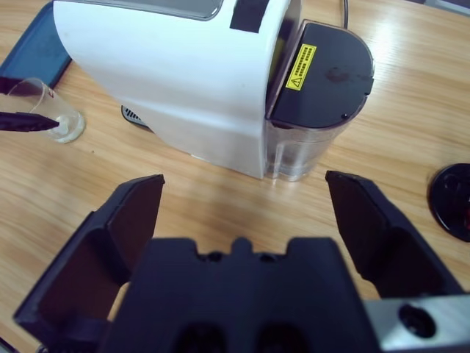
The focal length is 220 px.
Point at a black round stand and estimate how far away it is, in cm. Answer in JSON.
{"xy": [452, 200], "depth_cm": 29.2}
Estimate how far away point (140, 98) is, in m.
0.227
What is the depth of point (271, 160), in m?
0.266
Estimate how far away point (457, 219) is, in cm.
28.6
